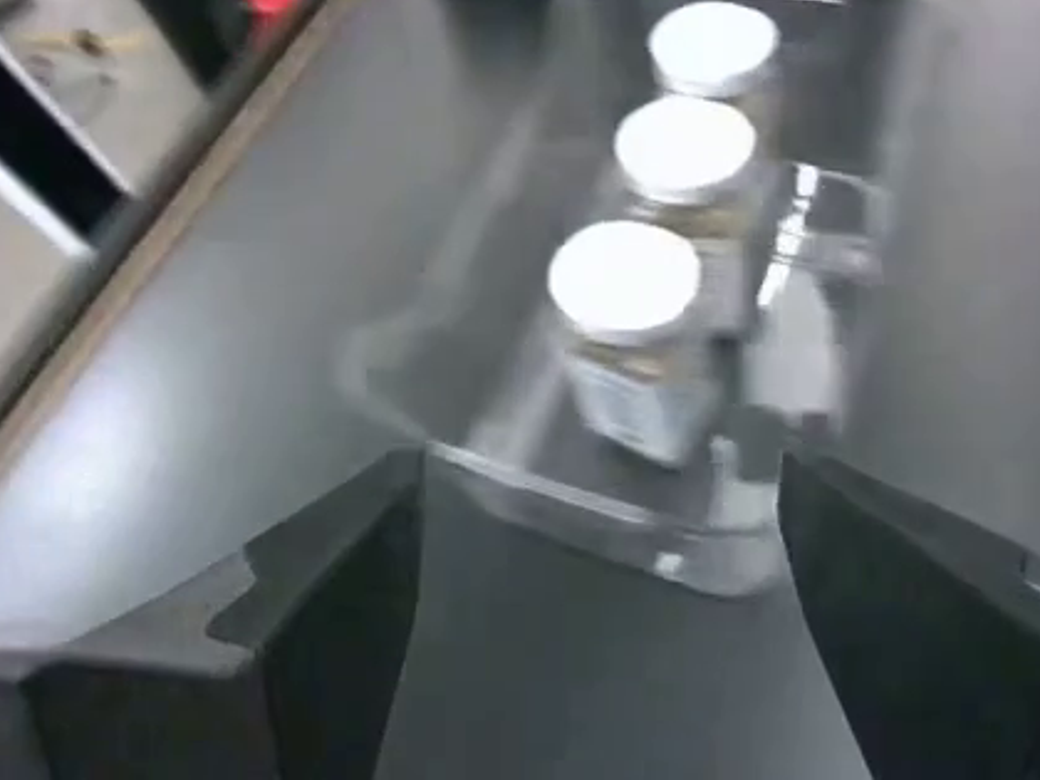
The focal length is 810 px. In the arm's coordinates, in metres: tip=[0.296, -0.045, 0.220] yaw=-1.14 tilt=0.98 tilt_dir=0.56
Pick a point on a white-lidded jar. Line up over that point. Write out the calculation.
White-lidded jar: pixel (627, 268)
Where the gripper would land: (686, 750)
Offset right in the image ≈ 0.000 m
Offset up in the image ≈ 0.133 m
Image right, in the arm's axes = (cos(yaw), sin(yaw)) = (cos(-1.14), sin(-1.14)) = (0.418, -0.909)
Image up, in the arm's axes = (-sin(yaw), cos(yaw)) = (0.909, 0.418)
Move = offset right × image right + offset up × image up = 0.000 × (0.418, -0.909) + 0.133 × (0.909, 0.418) = (0.121, 0.056) m
Target = tip + move = (0.296, -0.045) + (0.121, 0.056) = (0.417, 0.011) m
Distance to move = √(0.121² + 0.056²) = 0.133 m
Already lined up (within 0.02 m)? 0.133 ≥ 0.02, so no
